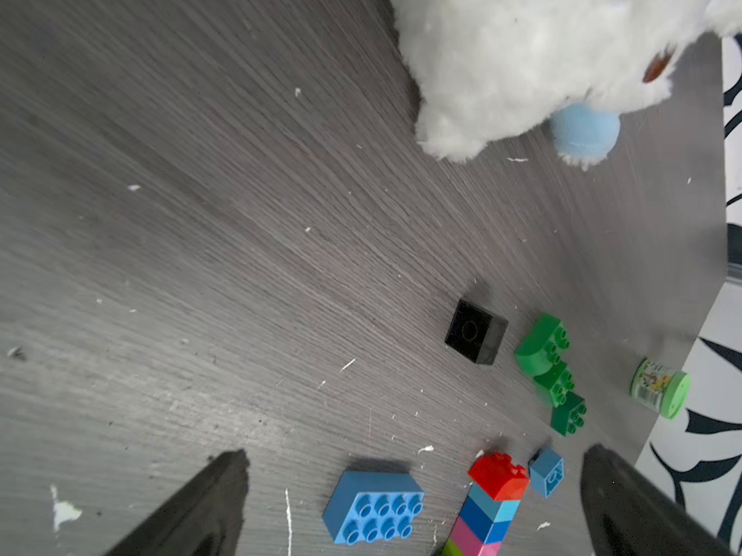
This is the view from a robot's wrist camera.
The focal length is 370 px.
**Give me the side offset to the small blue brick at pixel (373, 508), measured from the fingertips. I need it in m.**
0.023 m left, roughly.

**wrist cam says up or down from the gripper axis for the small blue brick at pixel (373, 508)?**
Down, in the camera frame.

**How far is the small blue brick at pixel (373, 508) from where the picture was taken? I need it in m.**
It's roughly 0.231 m from the lens.

